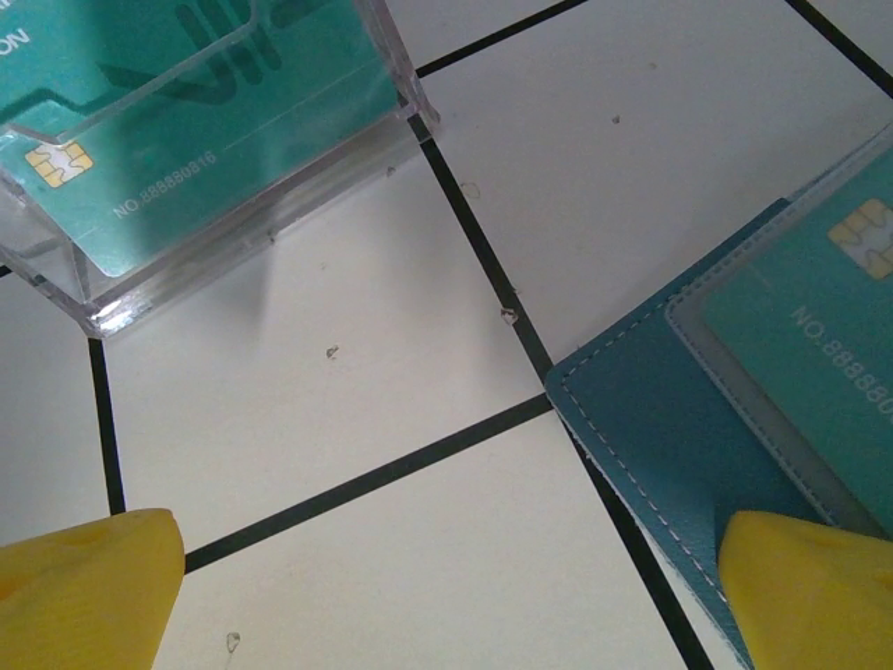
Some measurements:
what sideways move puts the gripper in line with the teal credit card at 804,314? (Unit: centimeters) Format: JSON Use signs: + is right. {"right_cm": 6.5}
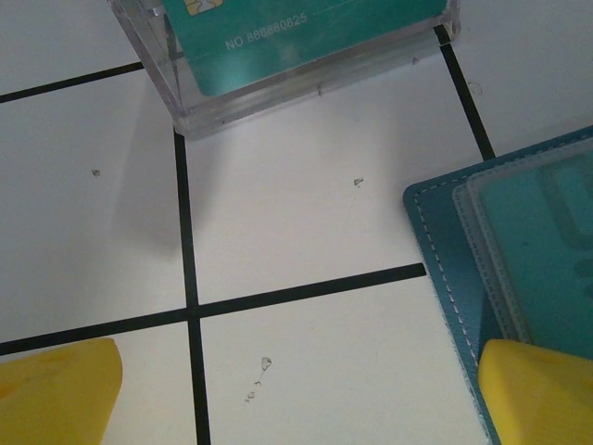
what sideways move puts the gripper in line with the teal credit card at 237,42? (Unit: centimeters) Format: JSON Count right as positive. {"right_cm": -2.0}
